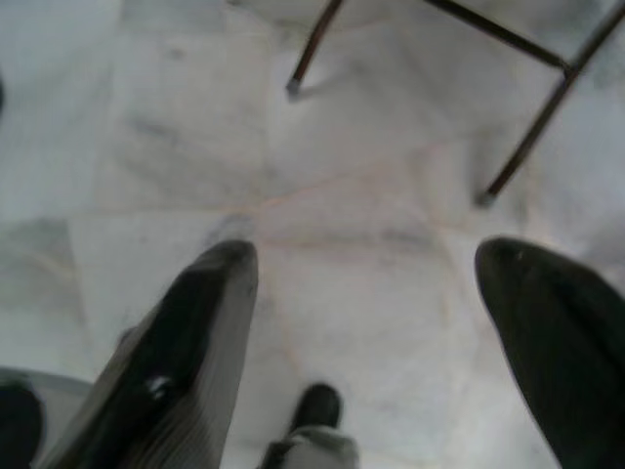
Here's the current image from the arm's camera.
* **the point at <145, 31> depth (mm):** 845
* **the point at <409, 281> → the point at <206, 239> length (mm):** 366
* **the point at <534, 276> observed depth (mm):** 76
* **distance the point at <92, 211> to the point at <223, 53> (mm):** 414
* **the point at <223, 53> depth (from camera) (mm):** 829
